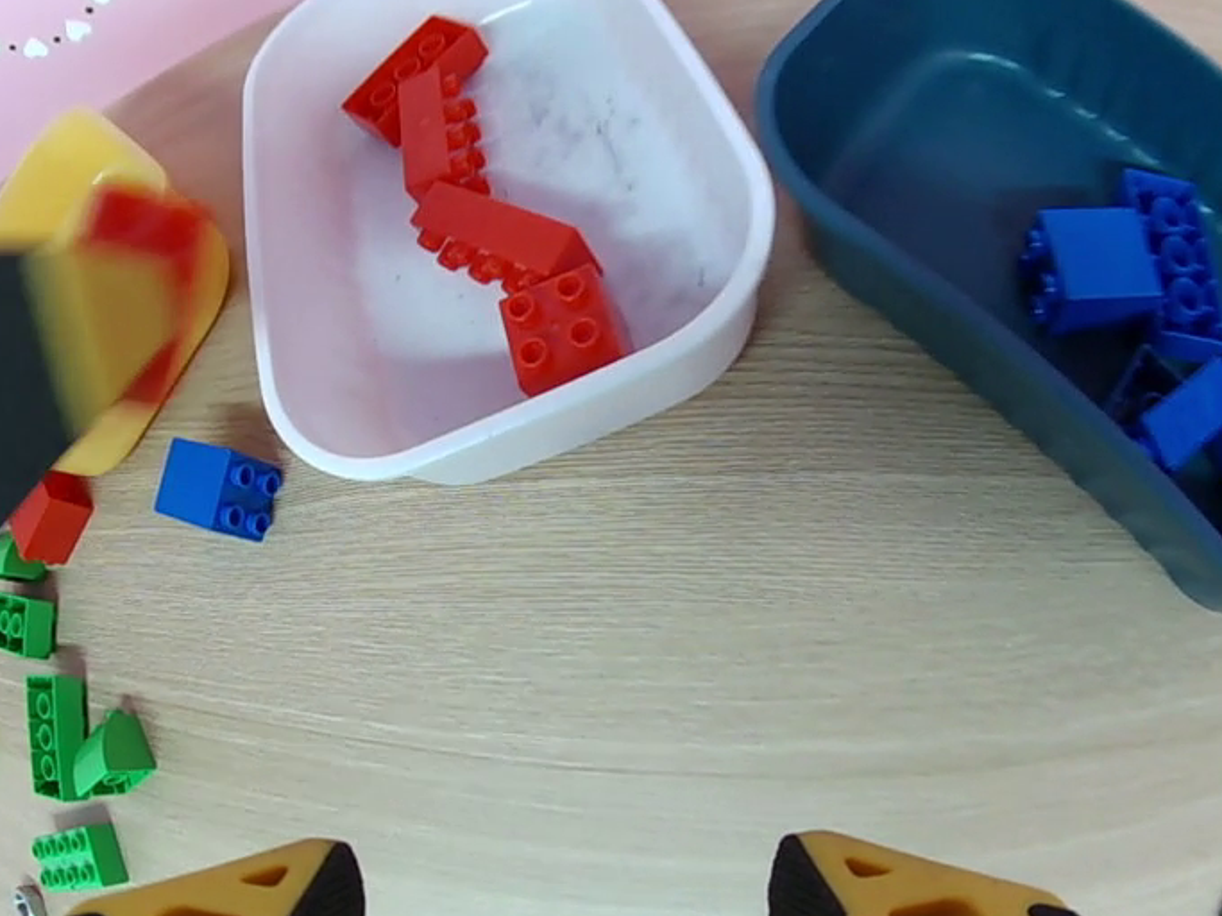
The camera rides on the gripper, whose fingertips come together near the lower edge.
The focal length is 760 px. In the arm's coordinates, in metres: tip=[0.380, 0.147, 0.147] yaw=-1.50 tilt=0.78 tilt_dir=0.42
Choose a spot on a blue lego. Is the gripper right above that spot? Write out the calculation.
Blue lego: at (220, 487)
Where the gripper would land: (710, 769)
Error right in the picture ≈ -0.171 m
Error up in the picture ≈ 0.096 m
Picture right, in the arm's axes = (cos(yaw), sin(yaw)) = (cos(-1.50), sin(-1.50)) = (0.071, -0.997)
Picture up, in the arm's axes = (-sin(yaw), cos(yaw)) = (0.997, 0.071)
Move = error right × picture right + error up × picture up = -0.171 × (0.071, -0.997) + 0.096 × (0.997, 0.071) = (0.084, 0.177) m
New position = tip + move = (0.380, 0.147) + (0.084, 0.177) = (0.464, 0.324) m
Length of the move = √(0.084² + 0.177²) = 0.196 m
Lined up (within 0.02 m)? 0.196 ≥ 0.02, so no
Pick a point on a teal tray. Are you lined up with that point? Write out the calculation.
Teal tray: at (891, 283)
Where the gripper would land: (710, 769)
Error right in the picture ≈ 0.064 m
Error up in the picture ≈ 0.125 m
Picture right, in the arm's axes = (cos(yaw), sin(yaw)) = (cos(-1.50), sin(-1.50)) = (0.071, -0.997)
Picture up, in the arm's axes = (-sin(yaw), cos(yaw)) = (0.997, 0.071)
Move = error right × picture right + error up × picture up = 0.064 × (0.071, -0.997) + 0.125 × (0.997, 0.071) = (0.129, -0.055) m
New position = tip + move = (0.380, 0.147) + (0.129, -0.055) = (0.509, 0.092) m
Length of the move = √(0.129² + (-0.055)²) = 0.140 m
Lined up (within 0.02 m)? 0.140 ≥ 0.02, so no
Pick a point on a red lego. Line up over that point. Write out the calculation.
Red lego: at (49, 519)
Where the gripper would land: (710, 769)
Error right in the picture ≈ -0.310 m
Error up in the picture ≈ 0.096 m
Picture right, in the arm's axes = (cos(yaw), sin(yaw)) = (cos(-1.50), sin(-1.50)) = (0.071, -0.997)
Picture up, in the arm's axes = (-sin(yaw), cos(yaw)) = (0.997, 0.071)
Move = error right × picture right + error up × picture up = -0.310 × (0.071, -0.997) + 0.096 × (0.997, 0.071) = (0.074, 0.316) m
New position = tip + move = (0.380, 0.147) + (0.074, 0.316) = (0.454, 0.463) m
Length of the move = √(0.074² + 0.316²) = 0.325 m
Lined up before moving (within 0.02 m)? 0.325 ≥ 0.02, so no
